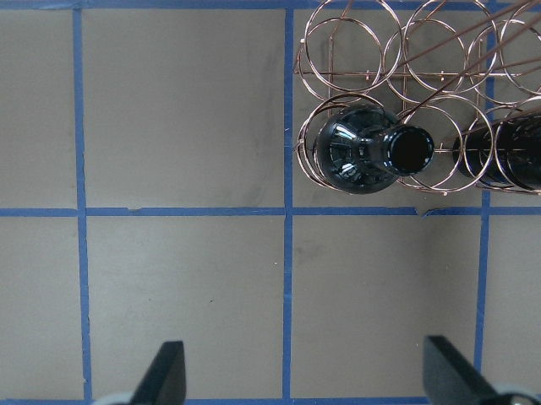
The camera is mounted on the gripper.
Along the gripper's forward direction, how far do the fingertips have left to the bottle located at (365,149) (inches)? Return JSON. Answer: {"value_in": 4.4}
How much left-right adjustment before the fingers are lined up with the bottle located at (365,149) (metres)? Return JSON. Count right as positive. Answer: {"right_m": 0.050}
